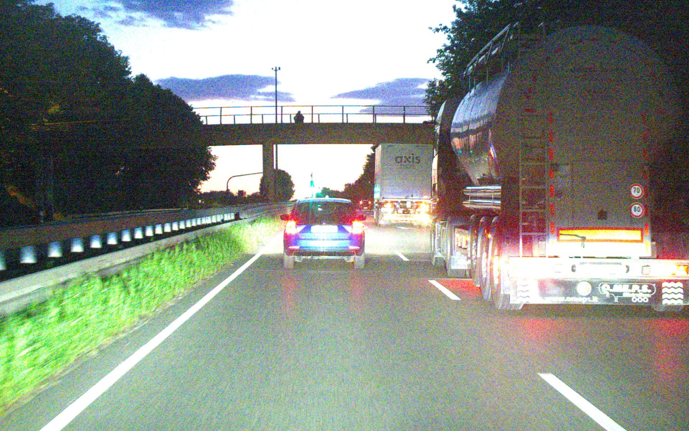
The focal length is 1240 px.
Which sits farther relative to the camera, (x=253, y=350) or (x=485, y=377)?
(x=253, y=350)

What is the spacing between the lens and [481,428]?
26.5 ft

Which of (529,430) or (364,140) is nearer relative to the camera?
(529,430)

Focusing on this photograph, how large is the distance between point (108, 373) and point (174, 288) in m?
6.72

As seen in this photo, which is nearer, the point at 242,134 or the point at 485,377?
the point at 485,377

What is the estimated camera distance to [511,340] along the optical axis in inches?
508

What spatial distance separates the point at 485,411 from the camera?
8.59m

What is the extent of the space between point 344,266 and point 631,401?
16657 millimetres

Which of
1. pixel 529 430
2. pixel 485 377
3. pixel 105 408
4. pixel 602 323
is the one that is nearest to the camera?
pixel 529 430

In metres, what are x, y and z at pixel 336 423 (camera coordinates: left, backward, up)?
(0.05, -8.16, -1.35)

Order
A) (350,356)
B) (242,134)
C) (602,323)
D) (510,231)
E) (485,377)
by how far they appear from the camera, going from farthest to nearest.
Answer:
(242,134) > (510,231) > (602,323) > (350,356) > (485,377)

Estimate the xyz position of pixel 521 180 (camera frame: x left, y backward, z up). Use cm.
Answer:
(-245, -1719, 48)

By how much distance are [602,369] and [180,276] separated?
838 cm

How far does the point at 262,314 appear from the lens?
1547cm

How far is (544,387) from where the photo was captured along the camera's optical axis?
9.66 metres

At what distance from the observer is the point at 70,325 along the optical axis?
10.7 metres

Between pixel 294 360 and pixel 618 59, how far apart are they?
651 centimetres

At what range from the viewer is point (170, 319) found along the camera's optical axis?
14.7 meters

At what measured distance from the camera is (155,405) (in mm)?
8792

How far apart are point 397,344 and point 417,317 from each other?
277 cm

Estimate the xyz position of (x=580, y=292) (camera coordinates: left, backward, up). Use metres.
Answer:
(-2.87, -15.17, -0.93)

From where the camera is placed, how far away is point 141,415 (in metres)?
8.35

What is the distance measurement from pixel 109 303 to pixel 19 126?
5204 cm
